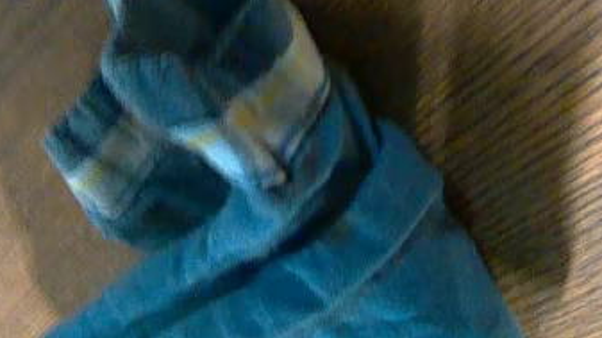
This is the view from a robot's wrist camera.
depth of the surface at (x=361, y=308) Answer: I'd say 106 millimeters.
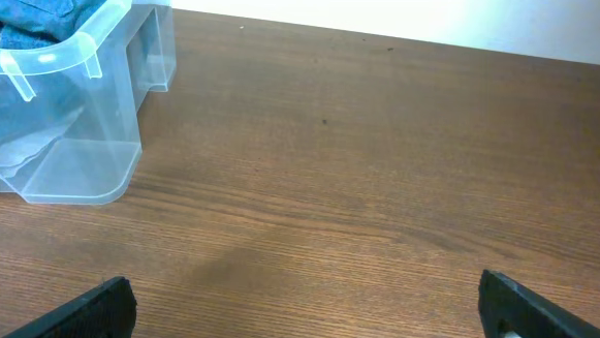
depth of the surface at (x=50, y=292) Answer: I'd say 217 millimeters.
